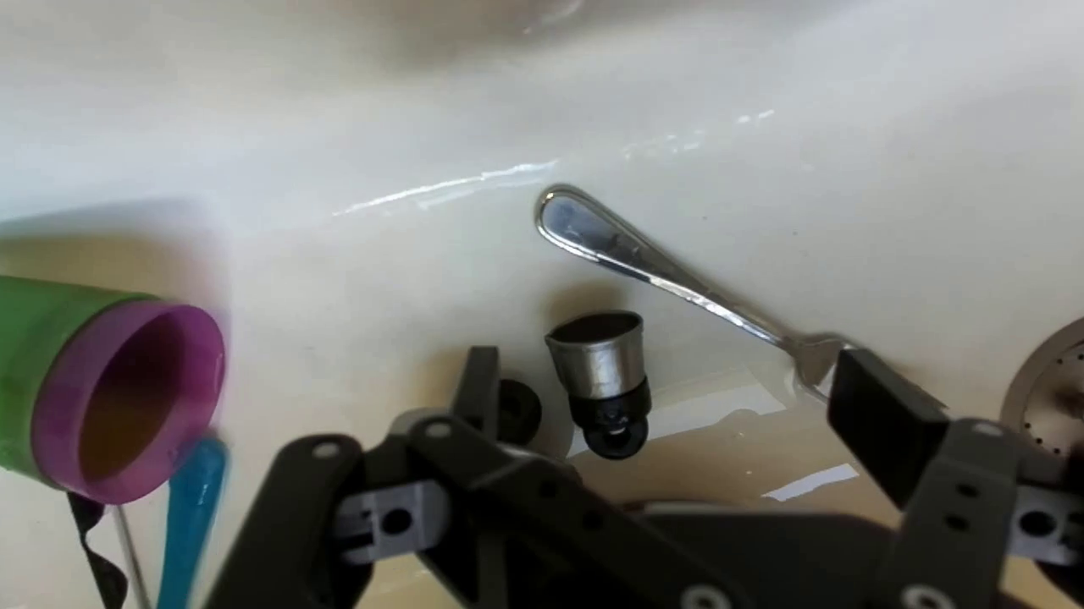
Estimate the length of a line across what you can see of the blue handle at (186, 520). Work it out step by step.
True span ≈ 2.1 cm
Edges: (166, 515), (211, 528)
Span in the image = √((211 - 166)² + (528 - 515)²) = 47 px
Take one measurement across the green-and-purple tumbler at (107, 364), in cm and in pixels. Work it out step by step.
True span ≈ 7.5 cm
Edges: (90, 499), (117, 290)
Span in the image = √((117 - 90)² + (499 - 290)²) = 211 px
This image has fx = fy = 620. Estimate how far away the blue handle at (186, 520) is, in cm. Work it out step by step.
Depth = focal length · true span / span in the image = 620 · 2.1 / 47 = 27.7 cm
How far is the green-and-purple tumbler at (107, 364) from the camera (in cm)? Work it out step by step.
Depth = focal length · true span / span in the image = 620 · 7.5 / 211 = 22.0 cm
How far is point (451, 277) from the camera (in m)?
0.28
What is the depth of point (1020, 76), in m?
0.27
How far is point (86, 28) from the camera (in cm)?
24.9
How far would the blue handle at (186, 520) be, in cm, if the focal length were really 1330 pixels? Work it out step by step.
Depth = focal length · true span / span in the image = 1330 · 2.1 / 47 = 59.4 cm
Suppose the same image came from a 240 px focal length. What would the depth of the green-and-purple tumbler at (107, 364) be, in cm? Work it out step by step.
Depth = focal length · true span / span in the image = 240 · 7.5 / 211 = 8.5 cm
